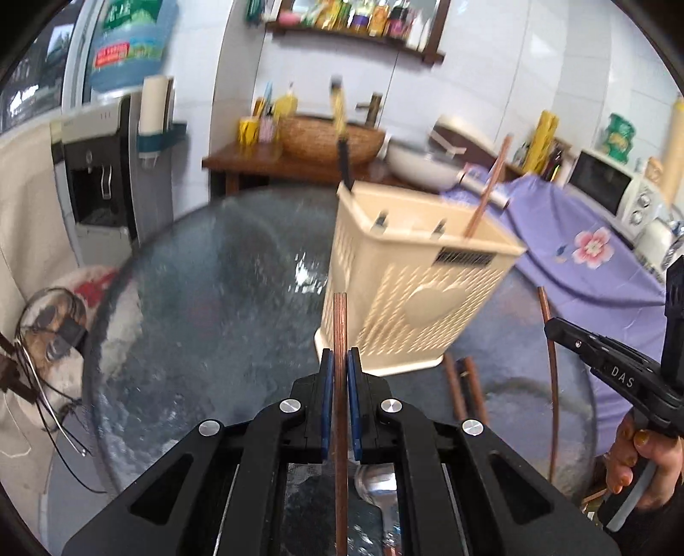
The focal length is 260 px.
How far does the camera sit from point <185, 128>?
Approx. 23.8 in
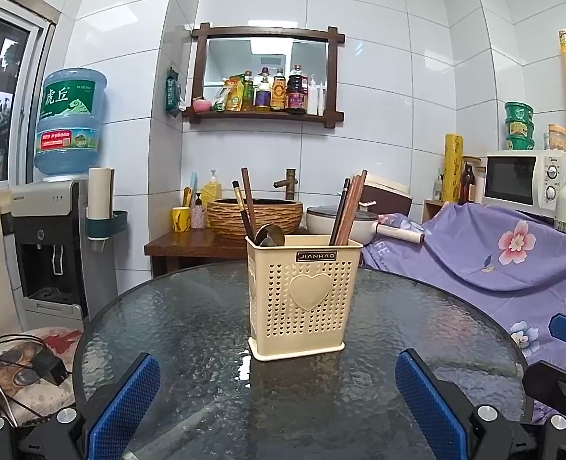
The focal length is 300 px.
How far does the camera sit from point <213, 338>?
Approx. 16.3 in
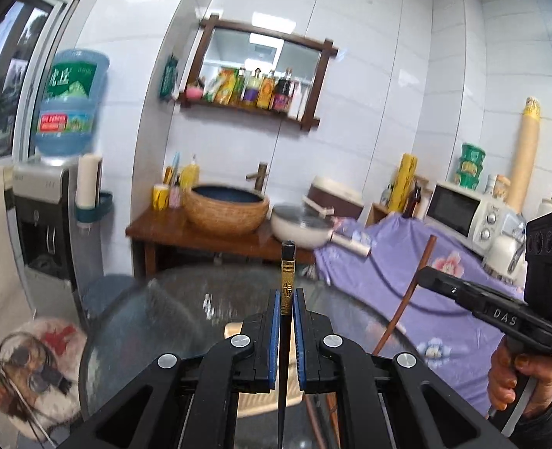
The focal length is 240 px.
How far does the camera sit from point <177, 155>?
Approx. 45.8 in
